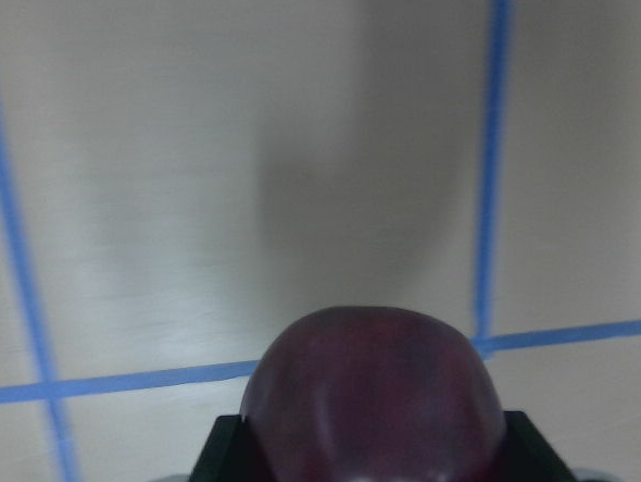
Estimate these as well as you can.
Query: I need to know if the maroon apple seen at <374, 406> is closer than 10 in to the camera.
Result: yep
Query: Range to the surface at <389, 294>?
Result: about 11 in
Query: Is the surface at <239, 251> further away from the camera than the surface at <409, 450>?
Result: yep
